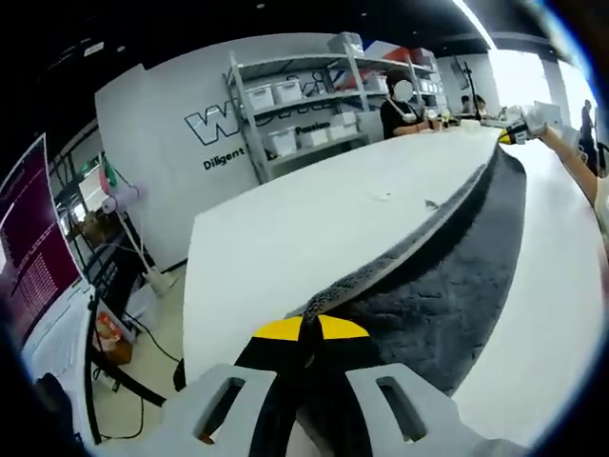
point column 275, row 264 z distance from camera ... 13 in
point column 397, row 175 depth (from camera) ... 21 in
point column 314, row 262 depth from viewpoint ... 12 in
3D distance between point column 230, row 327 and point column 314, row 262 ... 6 in
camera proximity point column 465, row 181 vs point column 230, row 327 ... point column 230, row 327
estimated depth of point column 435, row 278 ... 7 in
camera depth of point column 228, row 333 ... 9 in
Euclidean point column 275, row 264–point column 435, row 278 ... 10 in
